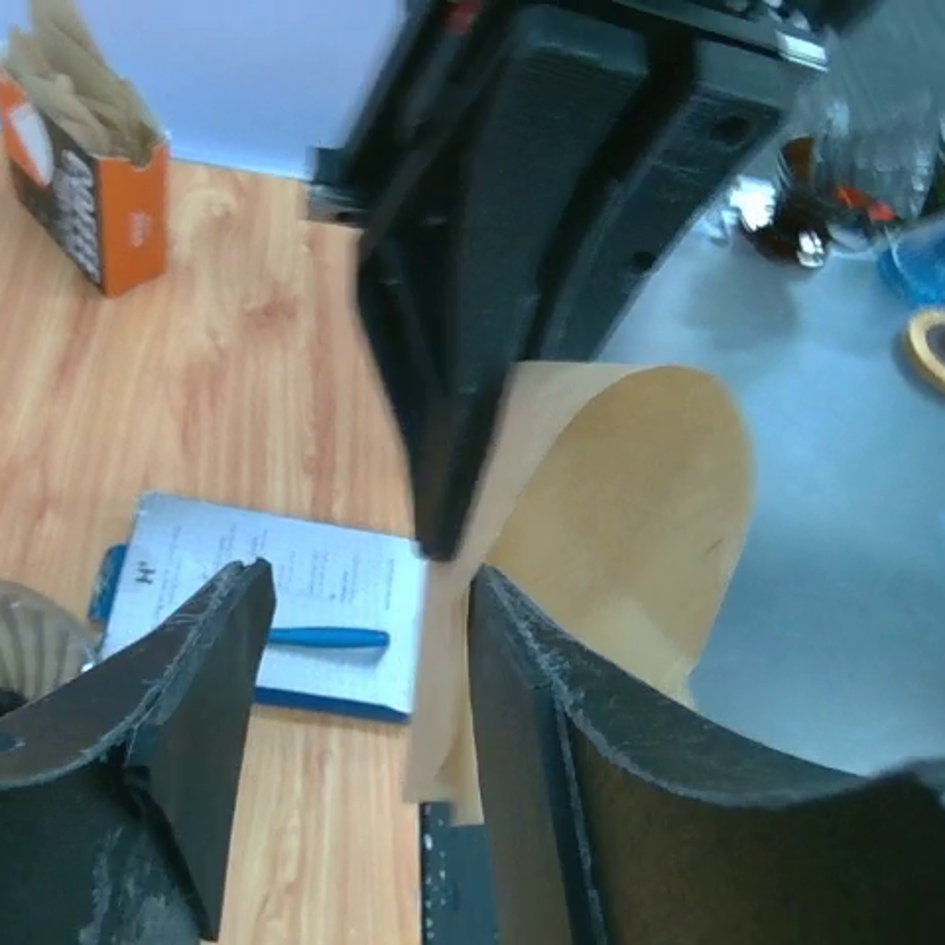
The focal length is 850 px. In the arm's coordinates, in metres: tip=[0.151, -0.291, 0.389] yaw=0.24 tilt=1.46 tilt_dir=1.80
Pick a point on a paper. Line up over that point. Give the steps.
Paper: at (343, 569)
Spot straight below the gripper: (262, 876)
Gap right in the picture ≈ 0.036 m
Gap up in the picture ≈ 0.175 m
Picture right, in the arm's axes = (cos(yaw), sin(yaw)) = (cos(0.24), sin(0.24)) = (0.971, 0.238)
Picture up, in the arm's axes = (-sin(yaw), cos(yaw)) = (-0.238, 0.971)
Move = gap right × picture right + gap up × picture up = 0.036 × (0.971, 0.238) + 0.175 × (-0.238, 0.971) = (-0.007, 0.178) m
Goal = tip + move = (0.151, -0.291) + (-0.007, 0.178) = (0.144, -0.113) m
Distance to move = √((-0.007)² + 0.178²) = 0.178 m
Lined up before the move (within 0.02 m)? 0.178 ≥ 0.02, so no
